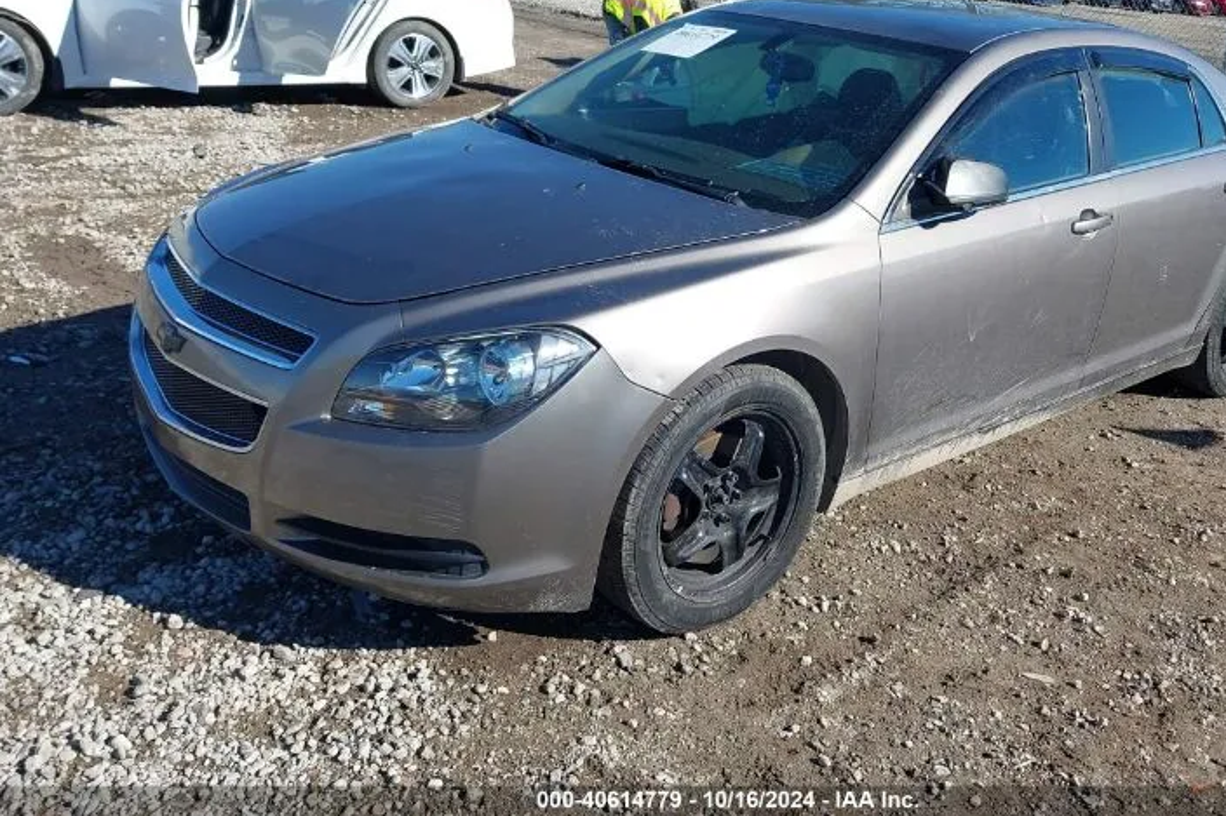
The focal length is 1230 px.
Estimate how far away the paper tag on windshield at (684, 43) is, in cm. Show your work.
Opposite edges: (642, 48), (736, 30)
Physical size: about 35.1 cm
Size in the image = sqrt((736 - 642)^2 + (48 - 30)^2) = 96 px
Depth = focal length * physical size / size in the image = 1230 * 35.1 / 96 = 449.7 cm
